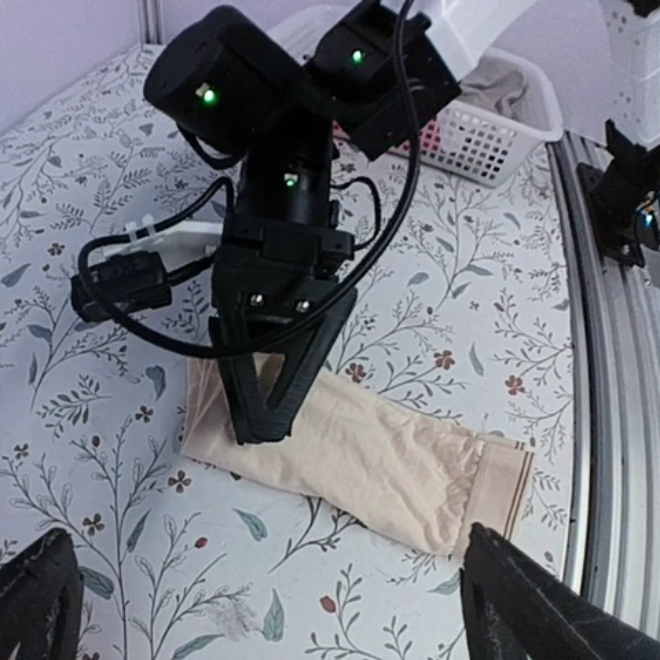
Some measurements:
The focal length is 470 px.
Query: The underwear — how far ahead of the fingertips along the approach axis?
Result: 16.3 centimetres.
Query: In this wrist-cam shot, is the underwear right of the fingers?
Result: Yep.
